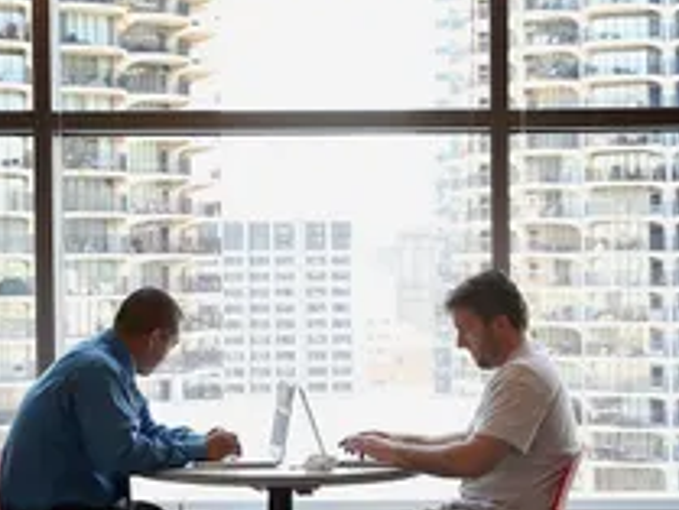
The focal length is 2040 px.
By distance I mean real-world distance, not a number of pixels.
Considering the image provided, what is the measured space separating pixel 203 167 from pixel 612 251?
4.52 ft

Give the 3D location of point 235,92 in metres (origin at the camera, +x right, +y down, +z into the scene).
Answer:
(-0.34, -0.53, 6.76)

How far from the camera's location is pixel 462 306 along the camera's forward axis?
599 cm

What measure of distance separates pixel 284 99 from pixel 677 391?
5.31 ft

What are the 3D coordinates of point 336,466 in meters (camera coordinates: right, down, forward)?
(-0.01, 0.59, 5.73)

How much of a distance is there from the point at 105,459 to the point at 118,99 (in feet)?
4.86

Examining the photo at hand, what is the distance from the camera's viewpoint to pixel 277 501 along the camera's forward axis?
19.2 ft

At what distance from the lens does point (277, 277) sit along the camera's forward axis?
6793 mm

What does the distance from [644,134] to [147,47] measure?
1.65 m

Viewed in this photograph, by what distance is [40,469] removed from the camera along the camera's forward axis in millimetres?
5830

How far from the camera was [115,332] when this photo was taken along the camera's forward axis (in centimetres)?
607

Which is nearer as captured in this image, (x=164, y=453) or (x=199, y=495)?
(x=164, y=453)

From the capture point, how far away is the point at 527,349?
5.94m

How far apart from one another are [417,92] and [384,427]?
111 centimetres

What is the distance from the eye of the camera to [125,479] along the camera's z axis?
6008 millimetres

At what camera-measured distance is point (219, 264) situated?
6.79 meters

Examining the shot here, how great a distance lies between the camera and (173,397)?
6.80 metres

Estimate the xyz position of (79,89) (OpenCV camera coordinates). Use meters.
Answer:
(-0.85, -0.54, 6.76)

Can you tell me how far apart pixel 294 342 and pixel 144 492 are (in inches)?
27.8
